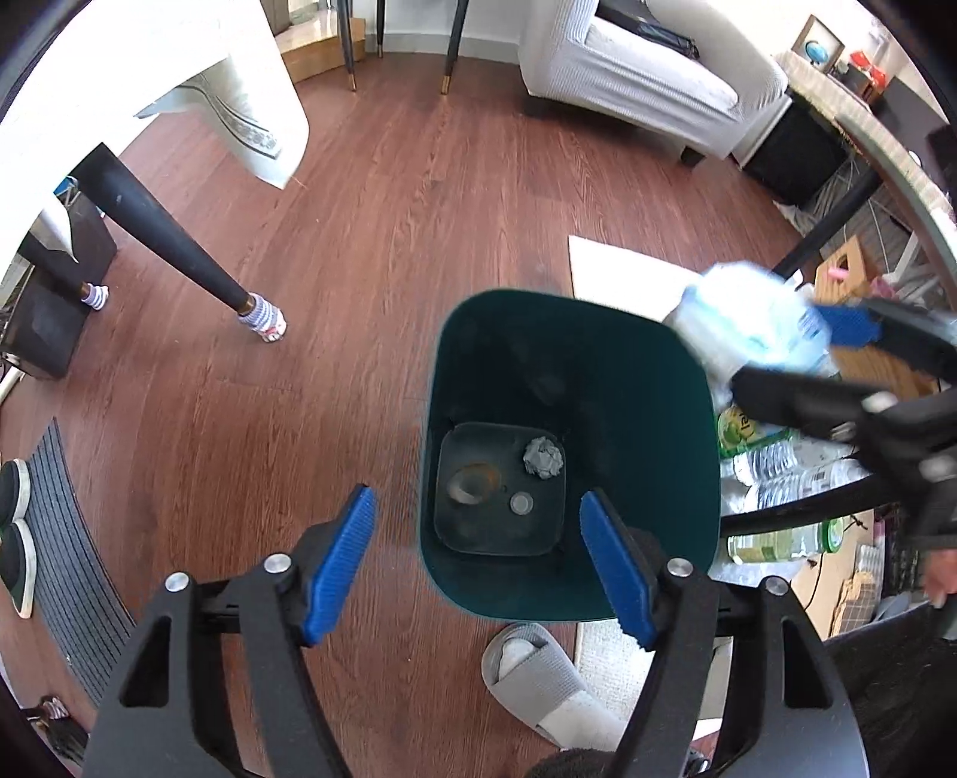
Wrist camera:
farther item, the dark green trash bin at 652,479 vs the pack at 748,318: dark green trash bin
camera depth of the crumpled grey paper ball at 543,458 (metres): 0.47
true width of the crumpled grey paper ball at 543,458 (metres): 0.06
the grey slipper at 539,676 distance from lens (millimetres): 361
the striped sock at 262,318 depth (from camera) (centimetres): 46
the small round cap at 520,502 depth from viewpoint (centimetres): 47
